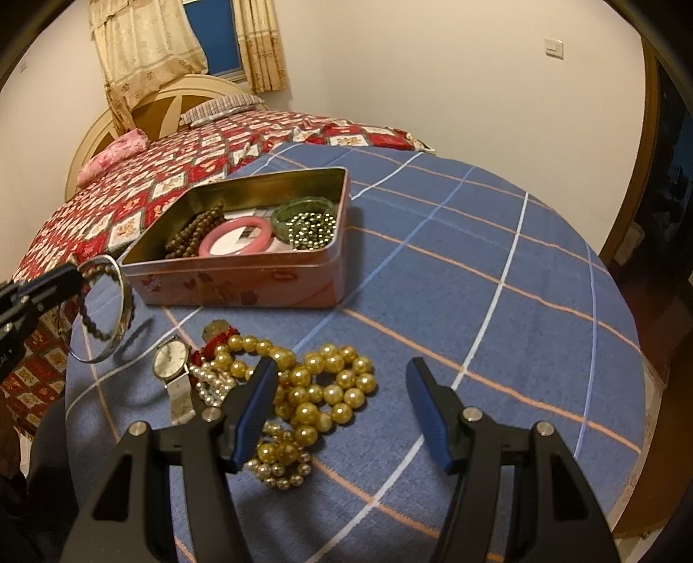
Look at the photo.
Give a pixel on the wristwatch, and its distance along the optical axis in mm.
(171,360), 144 millimeters

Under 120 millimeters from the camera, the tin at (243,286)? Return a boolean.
False

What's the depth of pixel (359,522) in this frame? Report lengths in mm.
87 millimeters.

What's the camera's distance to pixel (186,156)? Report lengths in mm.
654 millimeters.

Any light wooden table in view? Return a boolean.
False

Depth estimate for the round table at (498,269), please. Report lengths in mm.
192 millimeters.

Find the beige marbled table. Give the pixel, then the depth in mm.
No beige marbled table in this image.

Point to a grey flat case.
No grey flat case in view.

